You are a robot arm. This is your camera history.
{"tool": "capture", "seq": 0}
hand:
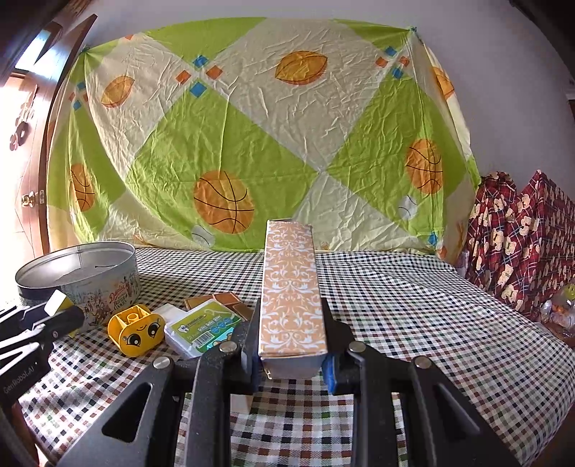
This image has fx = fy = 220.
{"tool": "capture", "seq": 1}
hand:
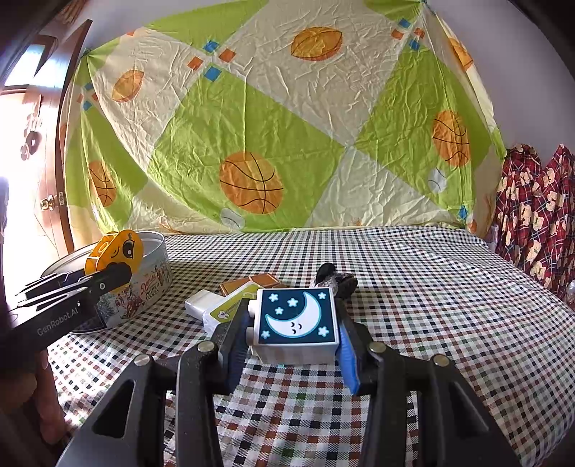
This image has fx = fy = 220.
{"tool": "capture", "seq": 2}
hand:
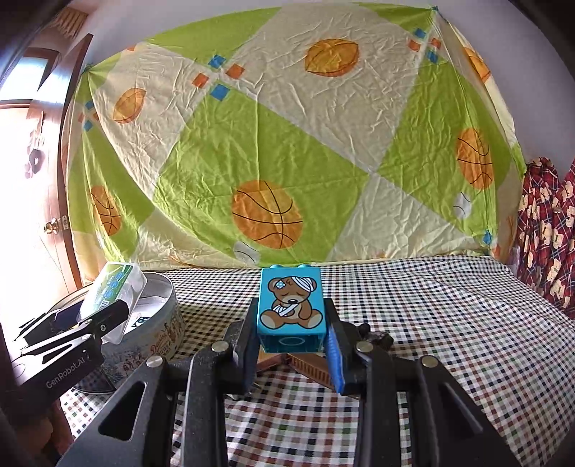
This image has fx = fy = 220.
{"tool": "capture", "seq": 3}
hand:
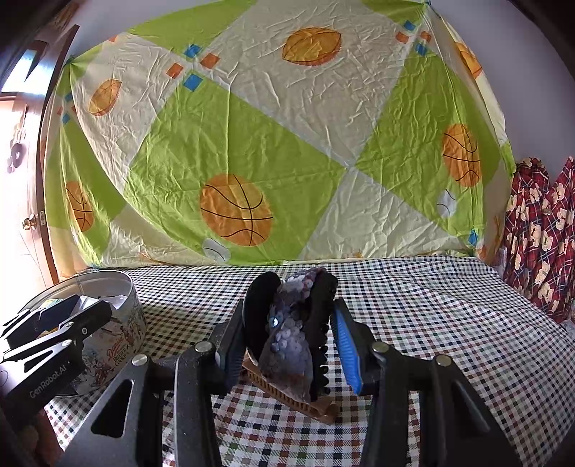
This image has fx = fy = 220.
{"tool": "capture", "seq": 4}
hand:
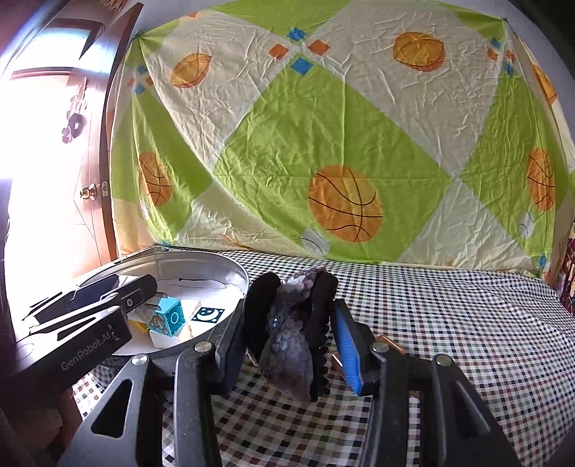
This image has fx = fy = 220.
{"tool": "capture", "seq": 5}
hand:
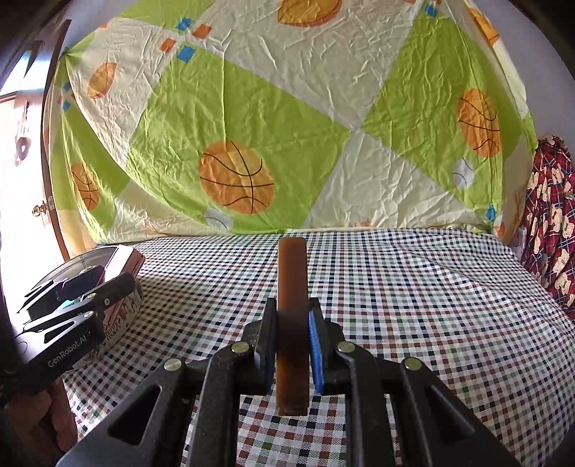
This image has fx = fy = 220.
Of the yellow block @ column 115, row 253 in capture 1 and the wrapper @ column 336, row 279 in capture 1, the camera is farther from the wrapper.
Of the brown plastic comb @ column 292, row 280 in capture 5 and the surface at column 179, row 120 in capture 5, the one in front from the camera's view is the brown plastic comb @ column 292, row 280 in capture 5.
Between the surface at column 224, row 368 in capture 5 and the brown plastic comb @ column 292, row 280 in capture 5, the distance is 6 cm.
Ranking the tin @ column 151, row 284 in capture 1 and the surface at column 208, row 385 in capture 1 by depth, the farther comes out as the tin @ column 151, row 284 in capture 1.
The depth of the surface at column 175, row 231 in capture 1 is 58 cm.
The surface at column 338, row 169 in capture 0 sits 51 cm from the camera.
